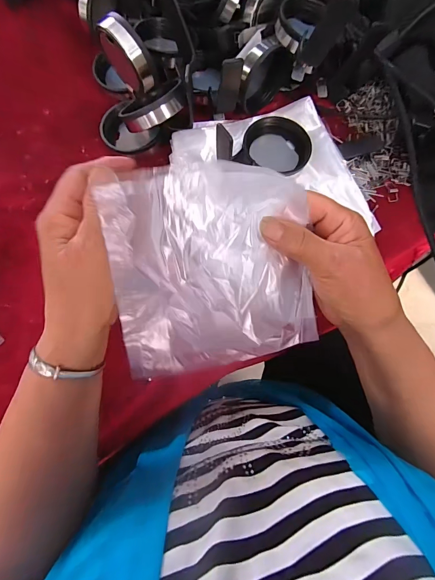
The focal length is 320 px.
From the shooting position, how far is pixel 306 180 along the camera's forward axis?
33.6 centimetres

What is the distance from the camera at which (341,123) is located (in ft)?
1.19

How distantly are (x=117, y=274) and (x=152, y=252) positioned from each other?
2.7 centimetres

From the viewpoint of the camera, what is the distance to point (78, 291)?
20.3 cm

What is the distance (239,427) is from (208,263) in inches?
6.52

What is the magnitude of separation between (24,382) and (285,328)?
0.19 meters

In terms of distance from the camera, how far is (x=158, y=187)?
0.22 meters

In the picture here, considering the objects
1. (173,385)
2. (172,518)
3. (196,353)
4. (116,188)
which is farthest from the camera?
(173,385)

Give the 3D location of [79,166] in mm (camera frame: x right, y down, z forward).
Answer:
(-97, -87, 217)

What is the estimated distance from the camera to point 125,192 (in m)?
0.20

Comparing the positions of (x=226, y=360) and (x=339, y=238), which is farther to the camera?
(x=226, y=360)

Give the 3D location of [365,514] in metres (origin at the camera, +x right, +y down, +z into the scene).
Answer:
(0.087, 0.130, 0.203)

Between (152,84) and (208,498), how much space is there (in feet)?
1.16

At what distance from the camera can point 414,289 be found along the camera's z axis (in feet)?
3.48

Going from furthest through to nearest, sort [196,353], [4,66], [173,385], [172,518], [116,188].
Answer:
[4,66], [173,385], [196,353], [172,518], [116,188]

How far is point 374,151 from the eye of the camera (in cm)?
34.7

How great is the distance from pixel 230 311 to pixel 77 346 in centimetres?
10.5

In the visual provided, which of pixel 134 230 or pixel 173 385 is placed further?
pixel 173 385

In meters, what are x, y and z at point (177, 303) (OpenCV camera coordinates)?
(-0.030, 0.009, 0.243)

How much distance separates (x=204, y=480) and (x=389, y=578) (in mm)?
116

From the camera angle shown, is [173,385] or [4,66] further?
[4,66]

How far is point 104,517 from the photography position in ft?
0.77

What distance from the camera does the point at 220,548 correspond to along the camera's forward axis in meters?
0.20
